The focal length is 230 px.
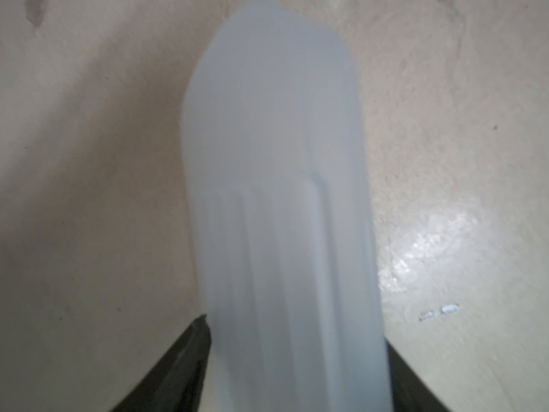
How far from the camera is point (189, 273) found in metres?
0.11

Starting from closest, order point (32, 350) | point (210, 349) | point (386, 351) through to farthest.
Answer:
point (386, 351) < point (210, 349) < point (32, 350)

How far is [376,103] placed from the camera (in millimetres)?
91

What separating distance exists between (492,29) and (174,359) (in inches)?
6.17

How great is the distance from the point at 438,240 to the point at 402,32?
7.9cm

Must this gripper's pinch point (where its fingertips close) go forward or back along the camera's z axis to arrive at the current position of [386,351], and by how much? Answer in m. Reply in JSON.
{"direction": "back", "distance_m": 0.020}

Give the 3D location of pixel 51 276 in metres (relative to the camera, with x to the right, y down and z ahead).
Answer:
(-0.110, 0.033, 0.120)

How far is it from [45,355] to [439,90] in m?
0.22

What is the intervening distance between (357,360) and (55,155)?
159 mm

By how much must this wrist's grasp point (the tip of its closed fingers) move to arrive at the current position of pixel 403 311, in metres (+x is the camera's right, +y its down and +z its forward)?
(0.050, -0.007, -0.001)

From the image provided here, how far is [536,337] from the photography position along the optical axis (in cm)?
8.9

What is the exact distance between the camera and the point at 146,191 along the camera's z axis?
0.357 ft

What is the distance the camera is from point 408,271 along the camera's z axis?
9.4 centimetres

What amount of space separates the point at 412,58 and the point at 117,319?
0.17m

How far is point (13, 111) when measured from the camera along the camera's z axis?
0.381ft

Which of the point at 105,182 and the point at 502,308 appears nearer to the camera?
the point at 502,308

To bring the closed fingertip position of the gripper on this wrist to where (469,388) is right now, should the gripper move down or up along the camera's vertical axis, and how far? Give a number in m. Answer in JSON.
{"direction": "down", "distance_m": 0.023}

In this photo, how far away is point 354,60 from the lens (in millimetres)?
91

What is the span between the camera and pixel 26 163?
11.7cm

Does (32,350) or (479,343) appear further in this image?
(32,350)

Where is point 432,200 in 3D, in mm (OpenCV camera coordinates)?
(64, -2, 91)

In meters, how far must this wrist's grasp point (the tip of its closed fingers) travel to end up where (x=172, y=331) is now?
0.06

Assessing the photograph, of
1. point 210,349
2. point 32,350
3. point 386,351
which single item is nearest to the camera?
point 386,351

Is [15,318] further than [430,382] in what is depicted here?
Yes

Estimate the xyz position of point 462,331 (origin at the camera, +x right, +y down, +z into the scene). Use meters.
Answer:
(0.078, 0.048, 0.093)

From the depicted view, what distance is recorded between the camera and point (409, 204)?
0.302 ft
